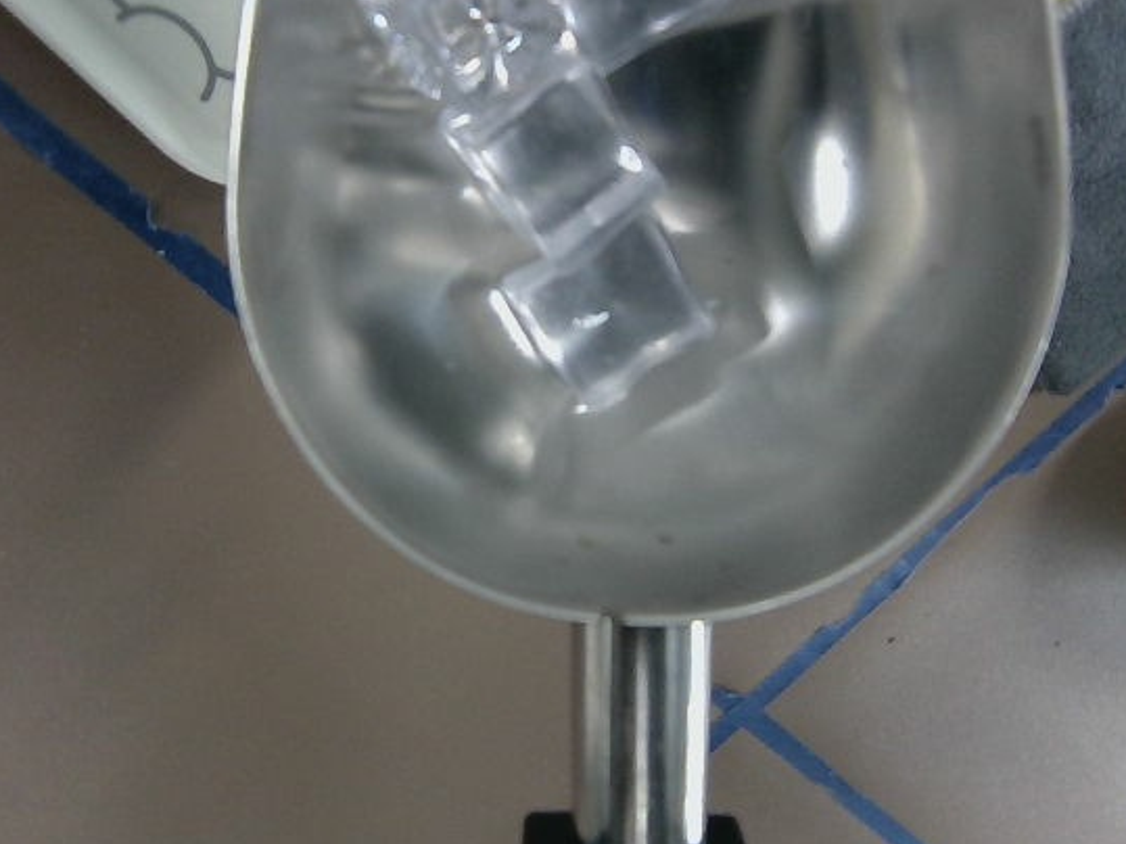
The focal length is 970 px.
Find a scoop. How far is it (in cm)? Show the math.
Position in the image: (652, 404)
Endpoints: (251, 350), (1041, 350)
Size in the image = 1041 - 251 = 790 px
True size: about 9.2 cm
Depth = focal length * true size / size in the image = 970 * 9.2 / 790 = 11.3 cm
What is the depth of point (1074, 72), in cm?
28.9
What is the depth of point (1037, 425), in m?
0.337
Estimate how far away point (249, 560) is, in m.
0.297
